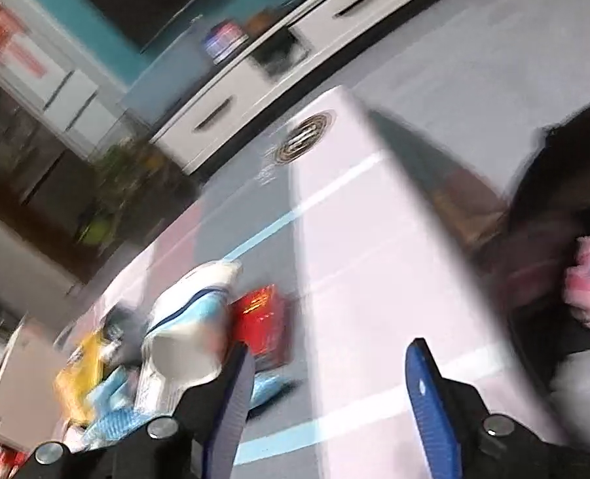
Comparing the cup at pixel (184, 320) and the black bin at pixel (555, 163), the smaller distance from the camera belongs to the black bin.
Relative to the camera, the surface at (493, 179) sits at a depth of 31.1 inches.
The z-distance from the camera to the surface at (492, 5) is 49.0 inches.
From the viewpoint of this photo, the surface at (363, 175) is 13.2 inches away.
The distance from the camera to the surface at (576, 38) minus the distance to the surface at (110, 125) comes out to -49.2 inches.
